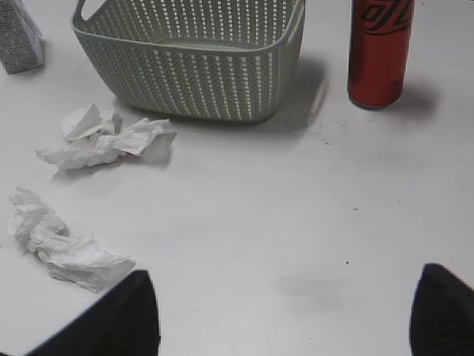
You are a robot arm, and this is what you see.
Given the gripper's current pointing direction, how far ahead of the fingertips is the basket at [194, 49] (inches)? 12.0 in
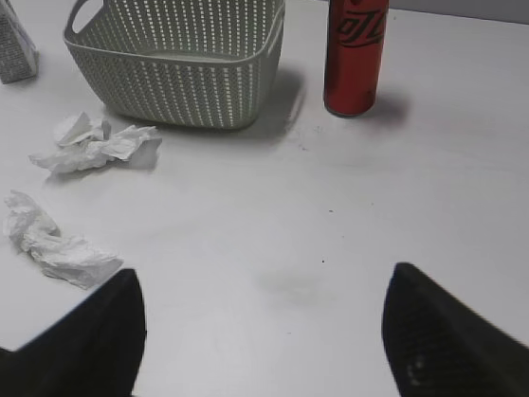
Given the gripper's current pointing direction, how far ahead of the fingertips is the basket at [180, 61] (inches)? 12.1 in
